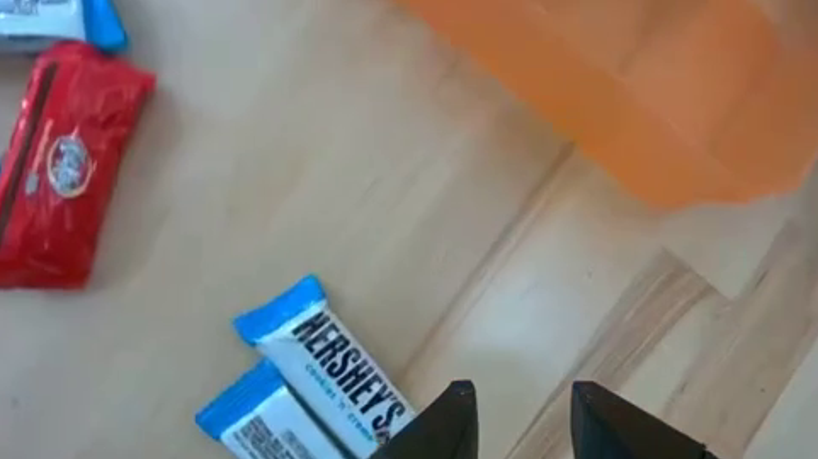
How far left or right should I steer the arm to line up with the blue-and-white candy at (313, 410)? left 2.8 inches
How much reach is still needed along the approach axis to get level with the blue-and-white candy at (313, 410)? 3.3 inches
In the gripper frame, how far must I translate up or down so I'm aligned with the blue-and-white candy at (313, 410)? down 2.0 inches
